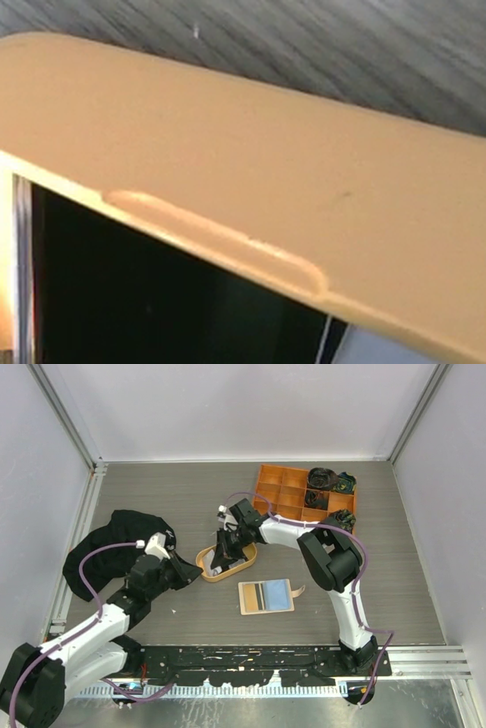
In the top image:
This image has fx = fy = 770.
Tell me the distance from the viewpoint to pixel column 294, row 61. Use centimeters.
11.2 cm
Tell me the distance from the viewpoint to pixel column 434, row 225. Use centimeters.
7.7 cm
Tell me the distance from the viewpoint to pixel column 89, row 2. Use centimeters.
13.1 cm
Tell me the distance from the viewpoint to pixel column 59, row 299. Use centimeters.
13.4 cm
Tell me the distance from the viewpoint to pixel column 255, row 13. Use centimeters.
11.2 cm
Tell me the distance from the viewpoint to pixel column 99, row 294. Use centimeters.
13.2 cm
